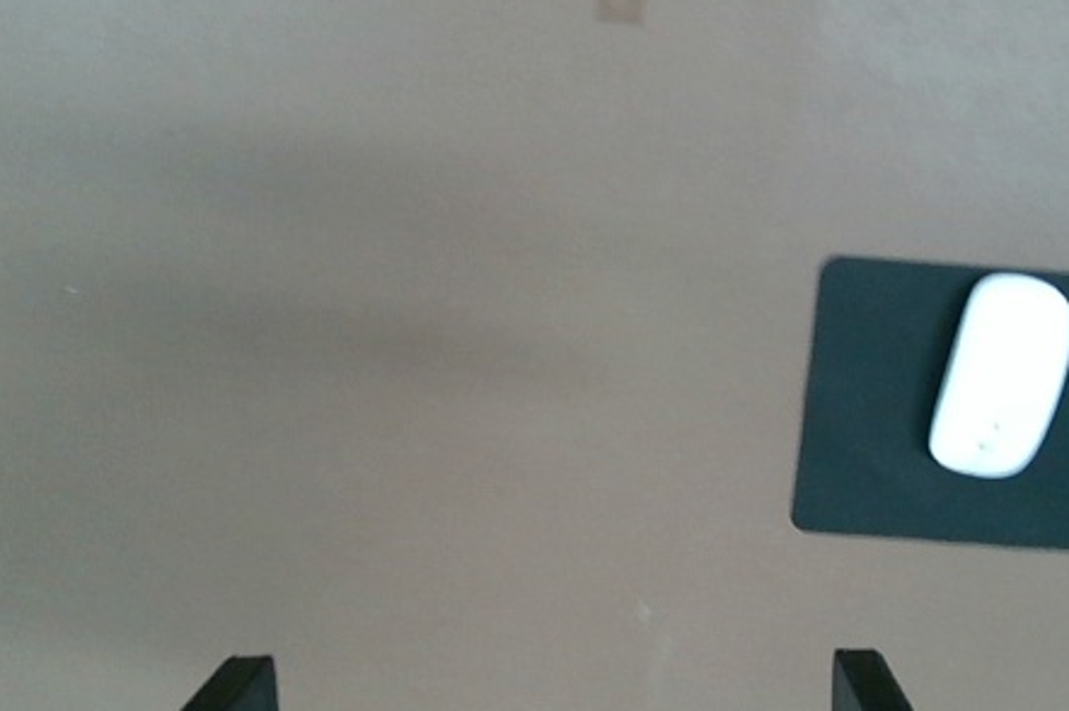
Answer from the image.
the mouse maximum length: 11 cm
the mouse camera distance: 50 cm
grip width for the mouse: 6 cm
